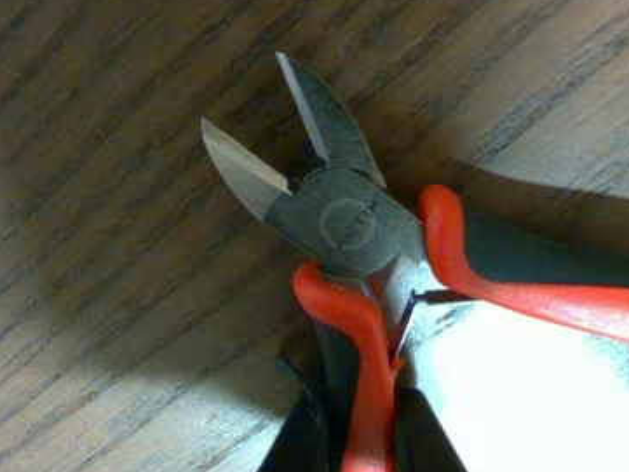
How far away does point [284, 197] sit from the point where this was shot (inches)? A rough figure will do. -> 3 inches
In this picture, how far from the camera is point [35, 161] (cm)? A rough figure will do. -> 8 centimetres
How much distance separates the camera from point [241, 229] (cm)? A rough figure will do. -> 8 centimetres
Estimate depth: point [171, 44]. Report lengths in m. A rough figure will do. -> 0.07 metres
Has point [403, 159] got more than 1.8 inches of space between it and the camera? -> yep
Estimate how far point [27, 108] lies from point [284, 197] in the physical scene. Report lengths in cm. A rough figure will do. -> 4 centimetres
